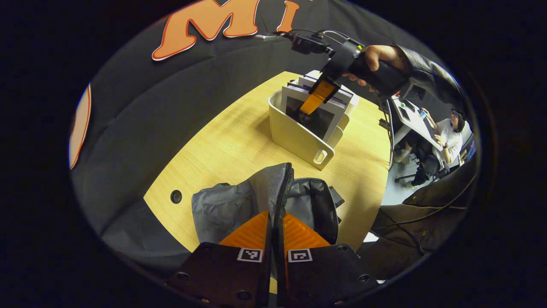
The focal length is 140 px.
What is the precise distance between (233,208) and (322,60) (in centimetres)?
95.4

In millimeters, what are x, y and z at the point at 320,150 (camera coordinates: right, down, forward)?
(137, -26, 373)

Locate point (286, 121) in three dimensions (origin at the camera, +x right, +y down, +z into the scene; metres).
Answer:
(0.036, -0.110, 0.347)

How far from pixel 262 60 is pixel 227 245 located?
2.369 feet

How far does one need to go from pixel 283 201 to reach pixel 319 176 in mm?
323

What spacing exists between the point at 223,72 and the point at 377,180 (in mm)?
741

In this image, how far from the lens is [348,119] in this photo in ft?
1.276

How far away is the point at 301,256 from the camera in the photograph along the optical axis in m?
0.060

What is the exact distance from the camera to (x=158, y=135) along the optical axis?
326mm

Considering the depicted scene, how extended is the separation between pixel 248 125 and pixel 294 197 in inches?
14.12

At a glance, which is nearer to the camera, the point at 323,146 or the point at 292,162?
the point at 323,146

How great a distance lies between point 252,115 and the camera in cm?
55.5

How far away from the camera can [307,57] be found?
0.578 meters

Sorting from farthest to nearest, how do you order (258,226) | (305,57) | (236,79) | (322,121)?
(305,57)
(236,79)
(322,121)
(258,226)

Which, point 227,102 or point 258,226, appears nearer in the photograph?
point 258,226

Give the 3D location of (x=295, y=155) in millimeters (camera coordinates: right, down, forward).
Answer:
(80, -10, 467)

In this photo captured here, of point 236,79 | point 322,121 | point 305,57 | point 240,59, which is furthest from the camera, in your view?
point 305,57

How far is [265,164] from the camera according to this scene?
453mm

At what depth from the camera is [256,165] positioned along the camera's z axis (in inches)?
17.74

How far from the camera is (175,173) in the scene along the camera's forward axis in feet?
1.416

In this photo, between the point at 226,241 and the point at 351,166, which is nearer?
the point at 226,241

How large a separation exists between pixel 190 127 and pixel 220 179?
262mm

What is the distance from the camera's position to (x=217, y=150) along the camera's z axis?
0.479 metres
